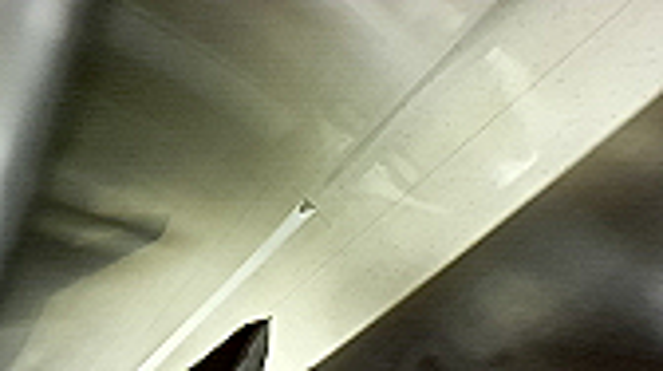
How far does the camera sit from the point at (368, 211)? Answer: about 87.9 centimetres
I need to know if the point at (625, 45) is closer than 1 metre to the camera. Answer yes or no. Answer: yes
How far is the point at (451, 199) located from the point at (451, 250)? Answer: about 12.2 centimetres
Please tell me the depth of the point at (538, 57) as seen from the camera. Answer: about 68.6 centimetres
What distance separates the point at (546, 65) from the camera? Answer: about 68.6 centimetres
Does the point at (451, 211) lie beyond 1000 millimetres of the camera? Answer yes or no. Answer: no
